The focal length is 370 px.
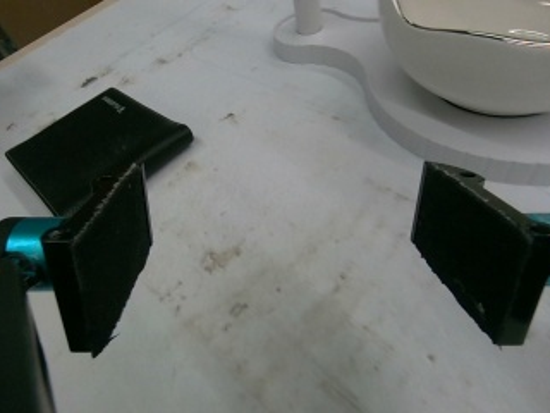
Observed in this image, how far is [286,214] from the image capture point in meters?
0.203

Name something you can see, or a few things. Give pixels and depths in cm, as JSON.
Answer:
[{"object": "bowl", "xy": [509, 52], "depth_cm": 14.9}, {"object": "wallet", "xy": [95, 145], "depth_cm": 24.9}]

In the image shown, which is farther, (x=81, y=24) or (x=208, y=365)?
(x=81, y=24)

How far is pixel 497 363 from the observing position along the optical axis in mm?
143

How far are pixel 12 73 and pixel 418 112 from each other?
0.411 metres

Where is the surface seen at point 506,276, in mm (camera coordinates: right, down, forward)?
(46, 14, 78)

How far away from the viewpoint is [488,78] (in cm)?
16.2

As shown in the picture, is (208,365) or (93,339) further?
(208,365)

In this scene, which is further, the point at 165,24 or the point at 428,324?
the point at 165,24

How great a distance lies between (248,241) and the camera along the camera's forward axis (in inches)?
7.72

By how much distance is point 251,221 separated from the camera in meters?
0.204

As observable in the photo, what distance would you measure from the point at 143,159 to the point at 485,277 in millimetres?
201

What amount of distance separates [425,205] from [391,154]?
0.385 feet

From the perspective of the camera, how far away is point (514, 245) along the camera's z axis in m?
0.075

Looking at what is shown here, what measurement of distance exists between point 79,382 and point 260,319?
8.8 cm

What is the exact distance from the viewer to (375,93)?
229 mm

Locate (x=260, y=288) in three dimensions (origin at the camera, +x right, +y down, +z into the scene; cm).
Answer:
(-0.7, 3.9, 17.9)

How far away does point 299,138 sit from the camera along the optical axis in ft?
0.780
